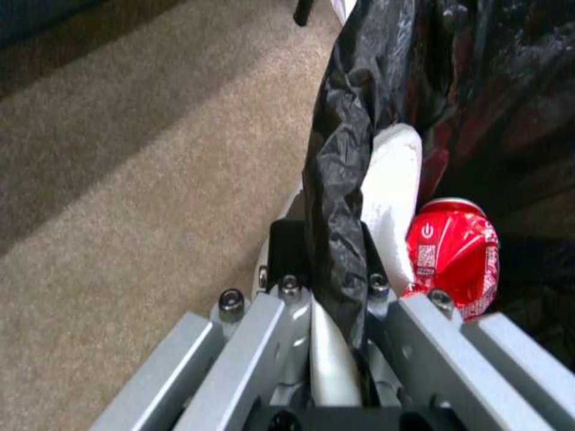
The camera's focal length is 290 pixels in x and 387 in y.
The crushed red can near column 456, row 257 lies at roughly 7.9 inches from the camera.
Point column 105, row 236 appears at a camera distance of 12.8 inches.
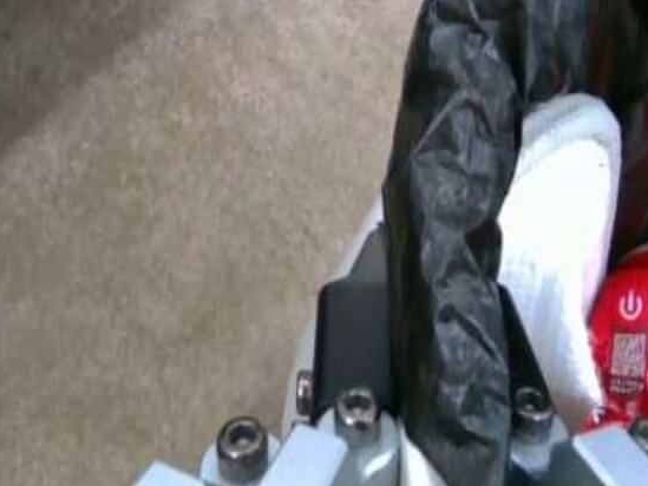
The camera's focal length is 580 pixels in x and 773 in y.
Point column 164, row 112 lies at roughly 19.8 inches from the camera.
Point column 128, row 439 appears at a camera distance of 15.8 inches.
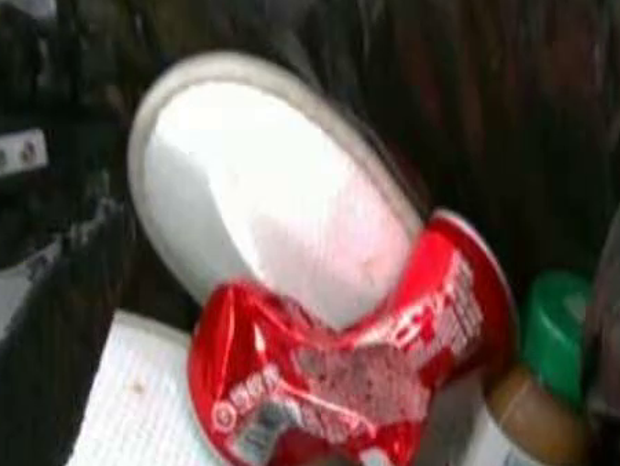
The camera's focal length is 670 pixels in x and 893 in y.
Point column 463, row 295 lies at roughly 10.4 inches from the camera.
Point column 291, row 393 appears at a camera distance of 10.4 inches.
